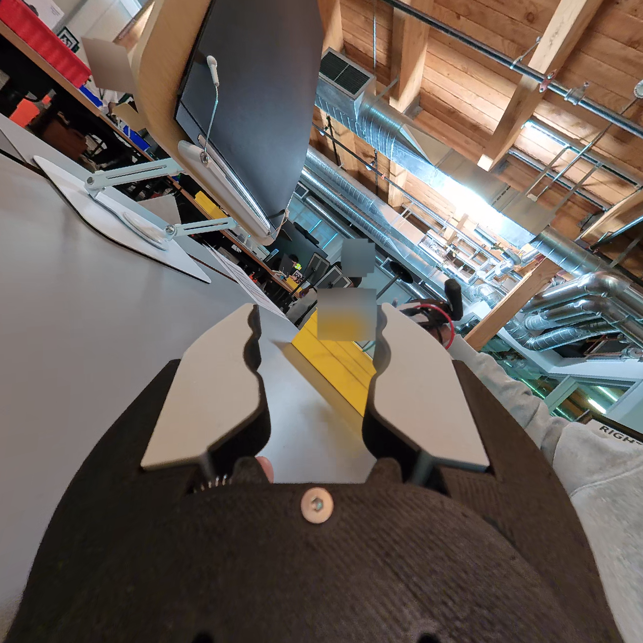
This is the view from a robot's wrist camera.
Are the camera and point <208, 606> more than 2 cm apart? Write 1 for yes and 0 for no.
1
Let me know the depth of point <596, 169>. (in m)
The depth is 2.354 m.
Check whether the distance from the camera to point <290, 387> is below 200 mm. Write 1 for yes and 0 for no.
0
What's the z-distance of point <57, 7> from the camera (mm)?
Somewhere near 4239 mm.
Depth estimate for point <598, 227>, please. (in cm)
Its depth is about 244.1 cm.
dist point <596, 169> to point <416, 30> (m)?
Just about 2.032 m.
